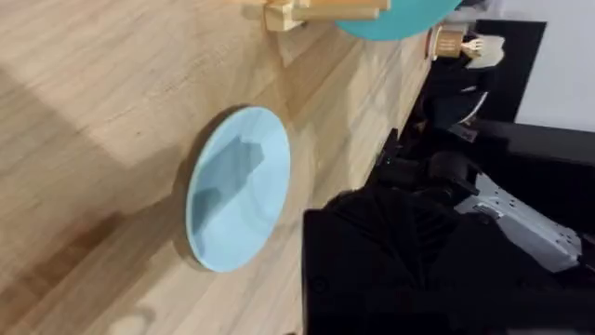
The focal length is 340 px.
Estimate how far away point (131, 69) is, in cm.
14.7
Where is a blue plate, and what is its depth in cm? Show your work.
Location: (240, 175)
Opposite edges: (217, 270), (258, 107)
Span in pixels = sqrt((258 - 217)**2 + (270 - 107)**2) = 168 px
True span ~ 11.1 cm
Distance = focal length * true span / span in pixels = 340 * 11.1 / 168 = 22.5 cm
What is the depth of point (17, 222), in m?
0.122
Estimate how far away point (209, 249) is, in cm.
21.4
